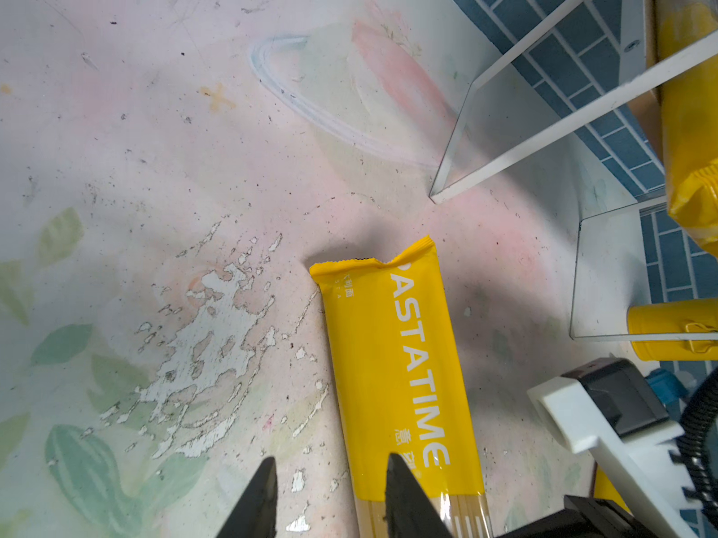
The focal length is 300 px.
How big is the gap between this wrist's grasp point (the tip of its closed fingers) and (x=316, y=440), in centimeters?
12.8

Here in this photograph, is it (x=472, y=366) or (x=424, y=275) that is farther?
(x=472, y=366)

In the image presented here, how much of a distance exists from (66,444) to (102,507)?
0.115ft

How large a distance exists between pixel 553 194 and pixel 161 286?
0.543 meters

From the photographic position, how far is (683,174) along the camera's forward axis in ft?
0.604

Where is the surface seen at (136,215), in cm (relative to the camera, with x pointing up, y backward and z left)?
(3.0, -17.3, 13.5)

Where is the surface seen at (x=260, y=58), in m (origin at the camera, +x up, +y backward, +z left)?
(0.159, -0.253, 0.082)

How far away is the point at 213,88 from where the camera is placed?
222 millimetres

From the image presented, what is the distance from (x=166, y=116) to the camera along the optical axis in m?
0.198

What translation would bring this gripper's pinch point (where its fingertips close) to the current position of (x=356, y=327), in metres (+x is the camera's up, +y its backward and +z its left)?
(0.020, -0.116, -0.007)

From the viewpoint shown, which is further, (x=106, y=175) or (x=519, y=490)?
(x=519, y=490)

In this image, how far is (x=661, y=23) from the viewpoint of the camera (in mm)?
251

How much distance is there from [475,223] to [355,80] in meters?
0.195

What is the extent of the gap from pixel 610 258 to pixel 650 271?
0.733ft

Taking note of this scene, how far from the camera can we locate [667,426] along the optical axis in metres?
0.150

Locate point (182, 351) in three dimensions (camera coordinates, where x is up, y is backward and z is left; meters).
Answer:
(-0.046, -0.169, 0.106)

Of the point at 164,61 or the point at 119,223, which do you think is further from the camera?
the point at 164,61

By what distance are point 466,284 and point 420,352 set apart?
16.0 centimetres

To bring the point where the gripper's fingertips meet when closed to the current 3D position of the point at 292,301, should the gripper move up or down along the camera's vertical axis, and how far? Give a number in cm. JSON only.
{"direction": "up", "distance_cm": 3.5}

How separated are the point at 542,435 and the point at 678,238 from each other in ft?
2.064

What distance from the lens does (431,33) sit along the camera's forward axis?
40.9cm

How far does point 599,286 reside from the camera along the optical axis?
1.733ft

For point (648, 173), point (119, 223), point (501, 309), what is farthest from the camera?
point (648, 173)

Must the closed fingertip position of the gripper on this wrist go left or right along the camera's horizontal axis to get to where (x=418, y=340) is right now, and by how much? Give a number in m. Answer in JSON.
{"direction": "right", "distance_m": 0.048}

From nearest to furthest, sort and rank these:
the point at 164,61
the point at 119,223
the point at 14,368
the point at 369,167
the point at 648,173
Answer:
the point at 14,368, the point at 119,223, the point at 164,61, the point at 369,167, the point at 648,173

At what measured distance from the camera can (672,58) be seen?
0.646 ft

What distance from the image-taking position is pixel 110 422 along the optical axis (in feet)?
0.465
